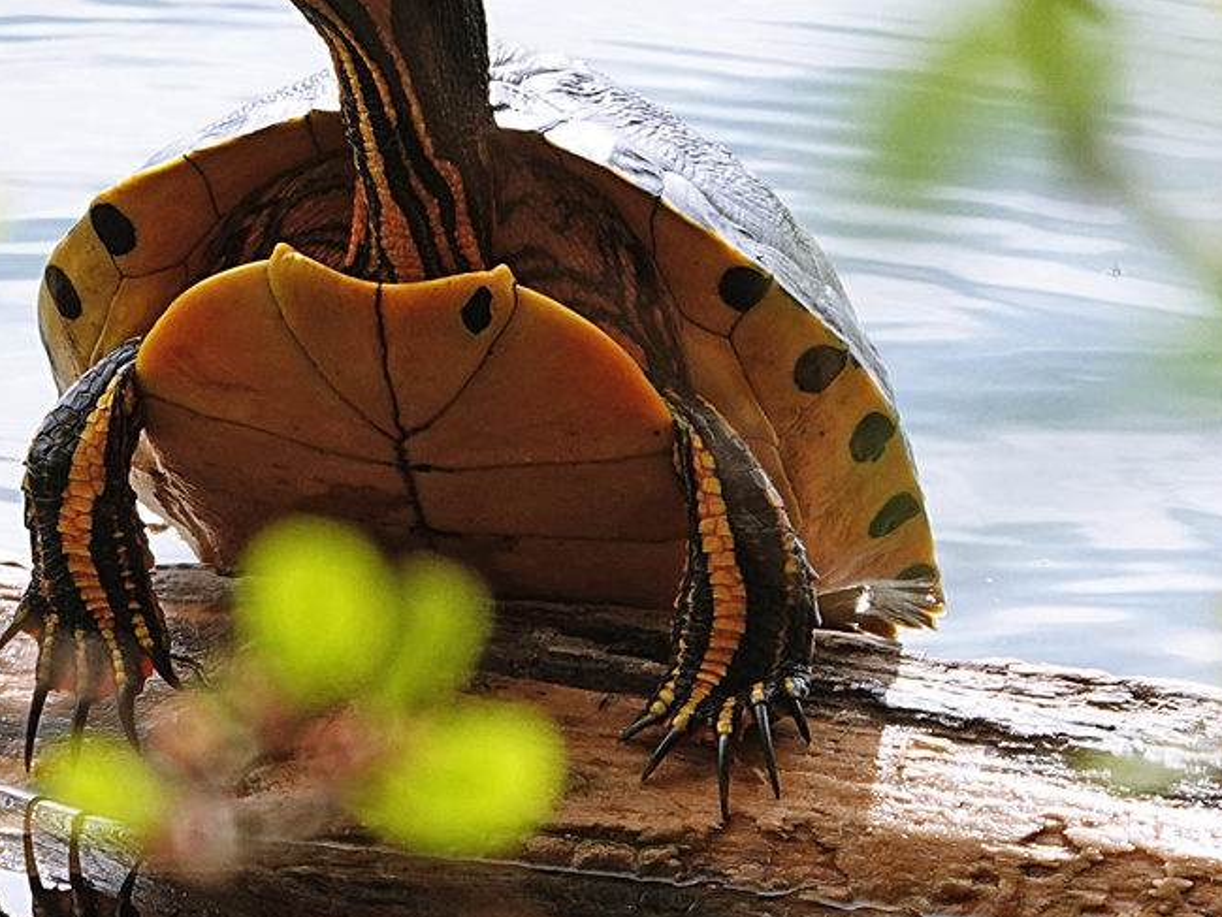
true width of the turtle at pixel (462, 334) ... 16.5 cm
the turtle at pixel (462, 334) depth ... 62.9 cm
